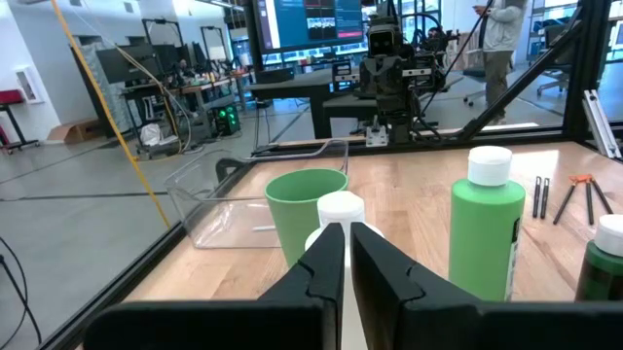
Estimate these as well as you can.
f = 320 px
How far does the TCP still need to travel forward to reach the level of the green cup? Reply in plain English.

About 23.3 centimeters along the axis.

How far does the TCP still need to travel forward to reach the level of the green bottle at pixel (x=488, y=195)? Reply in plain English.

About 10.8 centimeters along the axis.

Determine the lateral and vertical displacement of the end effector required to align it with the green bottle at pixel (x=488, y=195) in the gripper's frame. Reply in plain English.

It's 11.2 centimeters right and 3.2 centimeters down.

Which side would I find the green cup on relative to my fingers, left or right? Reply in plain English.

Looks like left.

